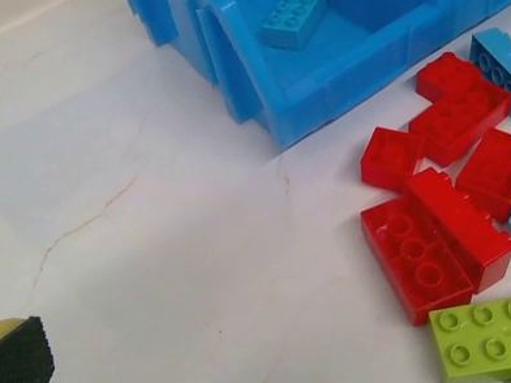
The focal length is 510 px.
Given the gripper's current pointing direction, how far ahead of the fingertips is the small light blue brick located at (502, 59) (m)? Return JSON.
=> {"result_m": 0.262}
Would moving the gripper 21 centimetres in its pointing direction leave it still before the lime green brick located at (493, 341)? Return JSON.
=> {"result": false}
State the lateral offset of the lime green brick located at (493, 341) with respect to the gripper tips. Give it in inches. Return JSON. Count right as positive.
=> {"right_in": 3.5}
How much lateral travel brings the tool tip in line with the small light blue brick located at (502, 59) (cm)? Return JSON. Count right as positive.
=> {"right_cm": 13.7}
